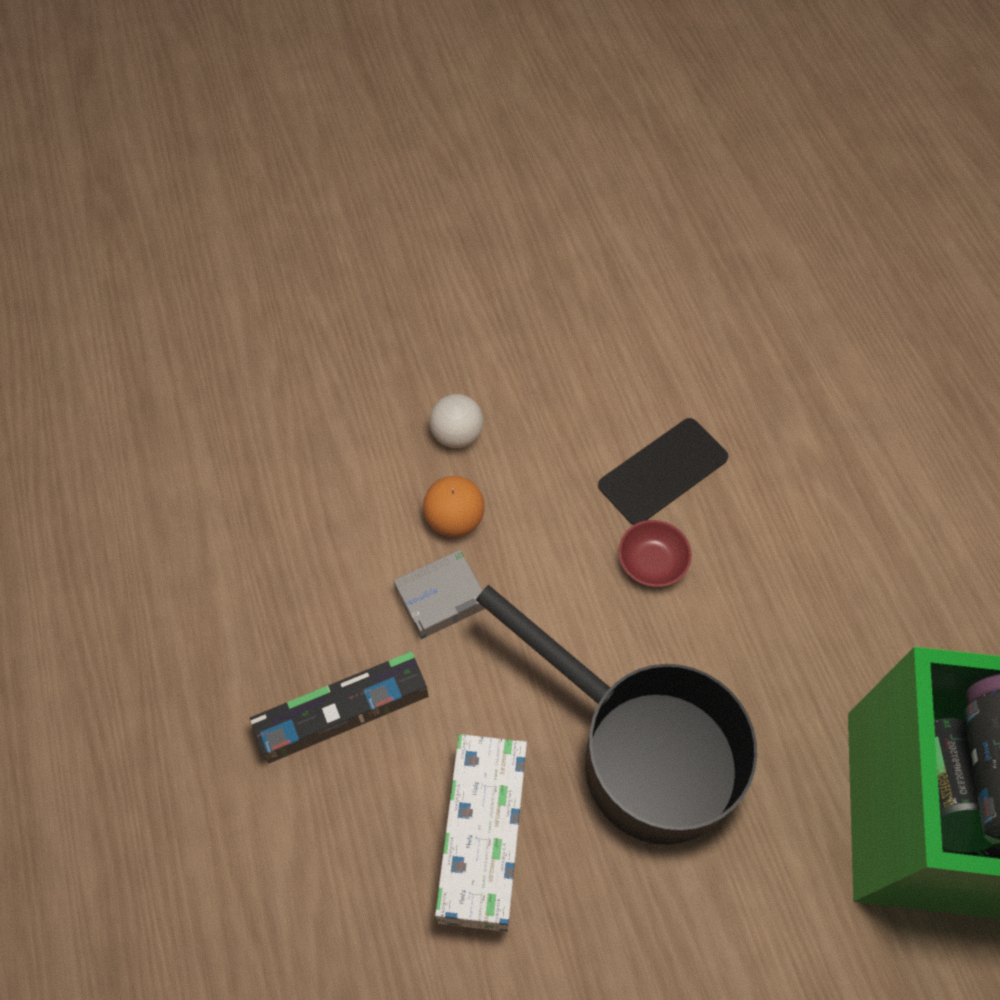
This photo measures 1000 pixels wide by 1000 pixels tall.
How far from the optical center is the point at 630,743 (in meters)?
1.22

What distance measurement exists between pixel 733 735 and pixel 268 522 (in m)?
0.60

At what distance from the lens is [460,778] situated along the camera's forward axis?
113.4cm

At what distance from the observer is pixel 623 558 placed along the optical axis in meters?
1.30

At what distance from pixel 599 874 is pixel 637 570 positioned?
34.8 centimetres

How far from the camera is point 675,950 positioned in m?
1.12

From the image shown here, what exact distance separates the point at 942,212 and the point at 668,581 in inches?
28.22

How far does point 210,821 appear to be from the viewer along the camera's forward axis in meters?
1.18

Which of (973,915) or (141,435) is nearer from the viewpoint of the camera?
(973,915)

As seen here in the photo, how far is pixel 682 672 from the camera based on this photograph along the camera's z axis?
3.840ft

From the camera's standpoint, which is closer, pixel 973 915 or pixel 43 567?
pixel 973 915

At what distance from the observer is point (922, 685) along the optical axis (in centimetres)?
102.2

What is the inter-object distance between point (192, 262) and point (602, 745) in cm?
85.7

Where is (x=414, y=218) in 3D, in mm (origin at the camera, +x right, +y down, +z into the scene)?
(-120, -396, 1559)

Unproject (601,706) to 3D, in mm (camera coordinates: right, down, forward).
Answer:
(105, 214, 1150)

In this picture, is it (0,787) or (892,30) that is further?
(892,30)

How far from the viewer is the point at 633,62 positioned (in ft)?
5.58

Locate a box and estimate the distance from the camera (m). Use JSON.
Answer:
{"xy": [339, 707], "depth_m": 1.197}

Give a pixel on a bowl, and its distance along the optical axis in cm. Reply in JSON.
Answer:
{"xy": [655, 553], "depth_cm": 131.9}
